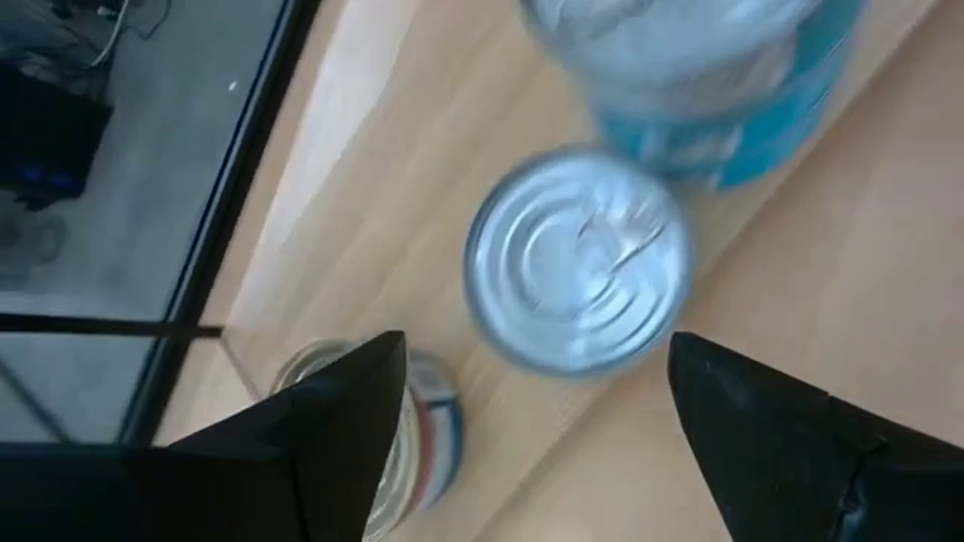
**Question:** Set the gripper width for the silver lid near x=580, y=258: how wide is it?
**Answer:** 7.9 cm.

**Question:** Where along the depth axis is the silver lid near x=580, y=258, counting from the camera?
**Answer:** 16.5 cm.

